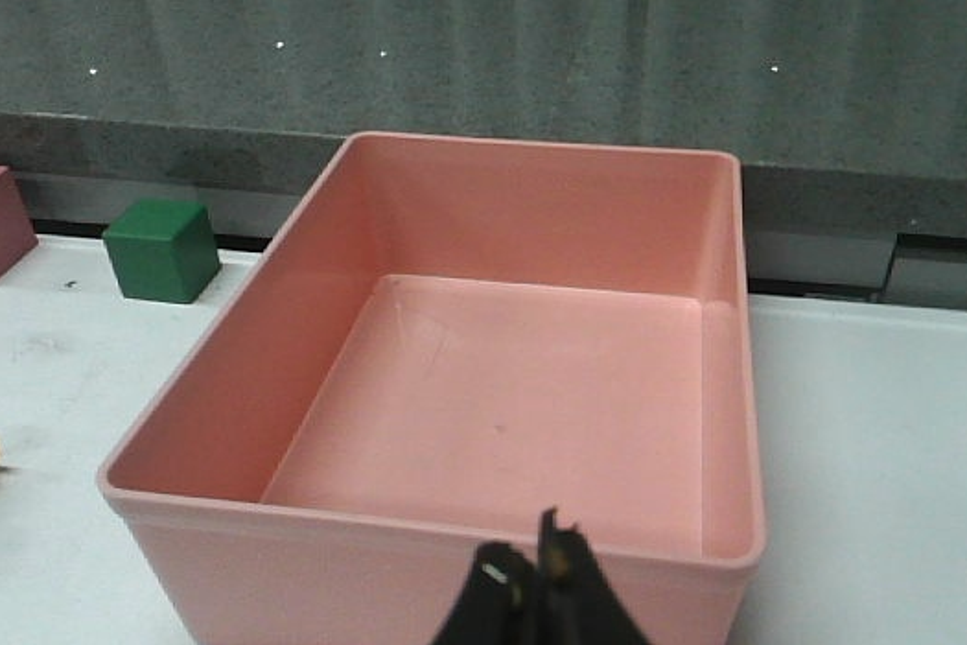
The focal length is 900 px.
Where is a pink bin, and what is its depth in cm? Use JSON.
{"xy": [483, 334], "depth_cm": 56.6}
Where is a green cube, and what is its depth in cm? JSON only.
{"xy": [161, 244], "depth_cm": 57.2}
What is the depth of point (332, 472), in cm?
47.0
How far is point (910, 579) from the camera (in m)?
0.420
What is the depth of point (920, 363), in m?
0.545
